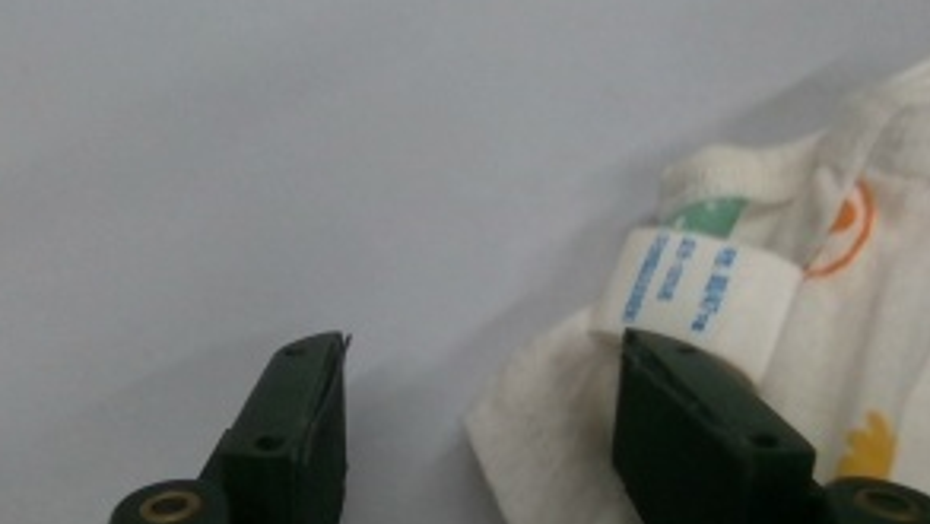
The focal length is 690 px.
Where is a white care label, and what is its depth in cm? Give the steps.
Position in the image: (703, 290)
Opposite edges: (618, 273), (782, 322)
Size in the image = √((782 - 618)² + (322 - 273)²) = 171 px
Real size ≈ 2.4 cm
Depth = focal length × real size / size in the image = 690 × 2.4 / 171 = 9.7 cm
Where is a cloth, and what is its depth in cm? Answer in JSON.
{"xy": [915, 208], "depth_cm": 10.7}
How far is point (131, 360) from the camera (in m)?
0.117
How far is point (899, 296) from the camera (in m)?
0.101
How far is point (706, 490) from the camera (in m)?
0.076
